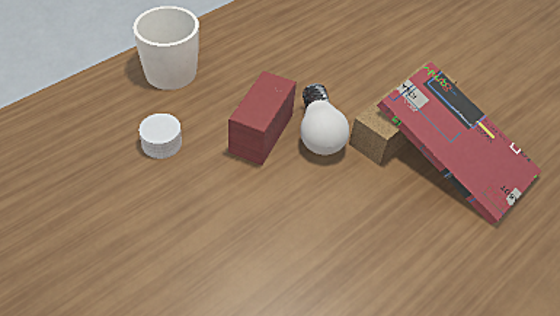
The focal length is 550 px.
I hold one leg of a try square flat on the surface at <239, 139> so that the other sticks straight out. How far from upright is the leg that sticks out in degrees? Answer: Around 90 deg
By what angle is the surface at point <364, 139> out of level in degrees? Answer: Around 90 deg
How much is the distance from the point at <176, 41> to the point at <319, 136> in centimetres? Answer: Around 21.5 cm
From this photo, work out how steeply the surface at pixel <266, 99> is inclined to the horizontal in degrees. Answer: Around 0 deg
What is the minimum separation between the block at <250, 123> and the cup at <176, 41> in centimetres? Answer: Around 8.0 cm
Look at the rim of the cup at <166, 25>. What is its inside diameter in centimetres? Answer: Around 6.2 cm
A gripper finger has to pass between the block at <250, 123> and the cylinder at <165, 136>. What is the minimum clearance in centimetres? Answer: Around 4.9 cm
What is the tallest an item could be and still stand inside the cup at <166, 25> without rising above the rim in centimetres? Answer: Around 5.8 cm
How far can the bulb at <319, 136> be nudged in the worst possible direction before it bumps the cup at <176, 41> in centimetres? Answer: Around 12.3 cm
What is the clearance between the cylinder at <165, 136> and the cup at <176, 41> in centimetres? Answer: Around 5.5 cm
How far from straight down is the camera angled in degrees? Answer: Around 40 deg
